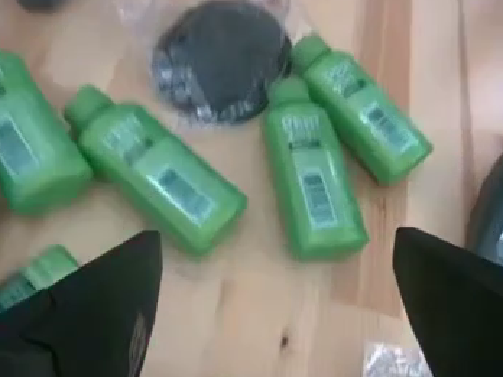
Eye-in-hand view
Which direction and how far sideways to align the fingertips with the bright green mini bottle seen at x=380, y=136? No need to be exact.
Answer:
Right: 6 centimeters.
Along the viewing direction, how far away is the bright green mini bottle seen at x=380, y=136? No need to be exact.
Answer:
25 centimeters.
